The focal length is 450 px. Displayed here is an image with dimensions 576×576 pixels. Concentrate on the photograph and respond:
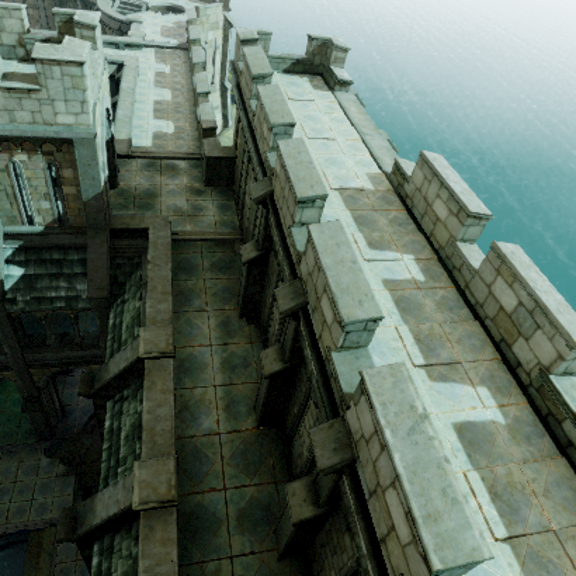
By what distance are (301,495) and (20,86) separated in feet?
37.6

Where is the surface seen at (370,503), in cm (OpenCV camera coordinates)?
(105, 274, 620)

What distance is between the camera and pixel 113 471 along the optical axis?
11655mm

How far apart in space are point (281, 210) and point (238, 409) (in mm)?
5427

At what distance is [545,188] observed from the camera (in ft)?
252

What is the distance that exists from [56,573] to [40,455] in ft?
15.4

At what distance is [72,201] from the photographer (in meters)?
13.8

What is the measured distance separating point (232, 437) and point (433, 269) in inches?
249

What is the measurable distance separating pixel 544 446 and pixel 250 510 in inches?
245

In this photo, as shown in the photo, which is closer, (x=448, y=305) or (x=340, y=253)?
(x=340, y=253)

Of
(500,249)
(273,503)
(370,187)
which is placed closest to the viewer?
(500,249)

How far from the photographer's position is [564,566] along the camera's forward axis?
6299 mm

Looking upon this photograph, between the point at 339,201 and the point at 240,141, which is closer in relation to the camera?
the point at 339,201

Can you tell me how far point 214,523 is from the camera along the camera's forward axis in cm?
1022

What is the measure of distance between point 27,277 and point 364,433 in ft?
42.9

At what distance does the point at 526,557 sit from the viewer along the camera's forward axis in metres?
6.29

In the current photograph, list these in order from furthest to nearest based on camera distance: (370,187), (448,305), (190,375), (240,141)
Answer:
1. (240,141)
2. (190,375)
3. (370,187)
4. (448,305)

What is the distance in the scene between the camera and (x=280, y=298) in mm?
8656

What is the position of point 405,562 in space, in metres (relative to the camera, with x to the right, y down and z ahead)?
(1.28, 3.00, 5.40)

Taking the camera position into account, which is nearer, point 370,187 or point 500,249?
point 500,249

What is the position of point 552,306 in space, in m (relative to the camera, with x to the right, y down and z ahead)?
(4.29, 0.26, 7.54)

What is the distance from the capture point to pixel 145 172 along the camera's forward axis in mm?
18223

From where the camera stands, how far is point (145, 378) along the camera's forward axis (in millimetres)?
11403
